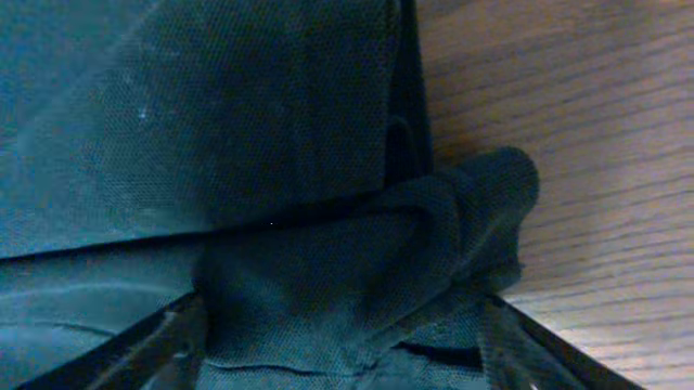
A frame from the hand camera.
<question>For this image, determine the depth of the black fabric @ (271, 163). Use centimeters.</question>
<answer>8.9</answer>
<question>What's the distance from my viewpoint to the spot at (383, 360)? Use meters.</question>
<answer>0.101</answer>
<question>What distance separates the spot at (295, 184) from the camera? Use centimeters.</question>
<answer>8.9</answer>
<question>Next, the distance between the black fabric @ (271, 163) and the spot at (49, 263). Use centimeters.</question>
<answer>8.9</answer>
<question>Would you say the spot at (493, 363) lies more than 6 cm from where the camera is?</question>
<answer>yes</answer>
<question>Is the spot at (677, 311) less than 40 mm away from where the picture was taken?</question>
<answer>no</answer>
